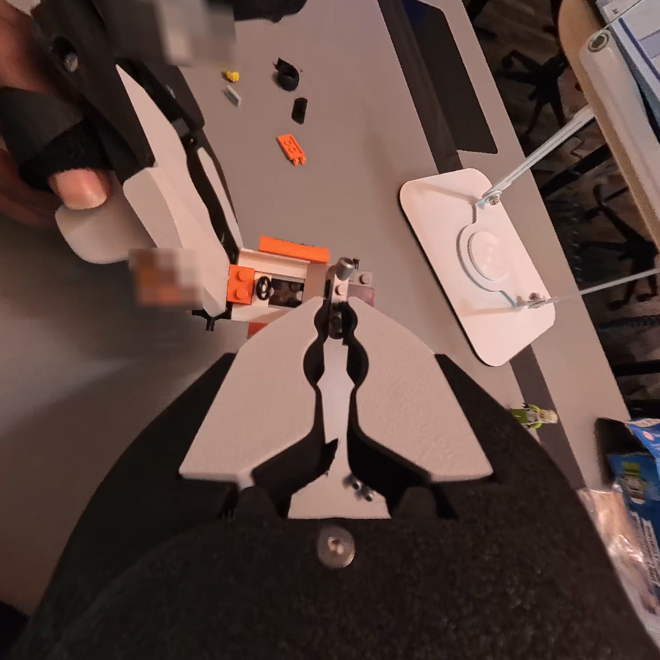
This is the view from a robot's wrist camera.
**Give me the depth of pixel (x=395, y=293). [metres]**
0.311 m or so.

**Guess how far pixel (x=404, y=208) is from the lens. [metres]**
Its depth is about 0.337 m.

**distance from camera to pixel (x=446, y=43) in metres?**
Looks like 0.459 m.

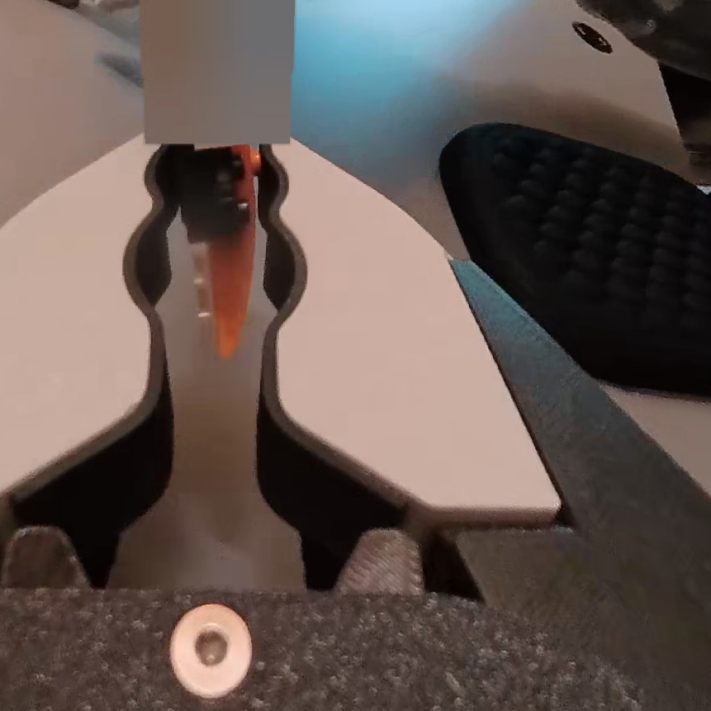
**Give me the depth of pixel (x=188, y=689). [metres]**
0.053 m or so.

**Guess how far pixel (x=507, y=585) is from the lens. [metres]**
Its depth is about 0.068 m.

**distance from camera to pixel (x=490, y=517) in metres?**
Looks like 0.072 m.

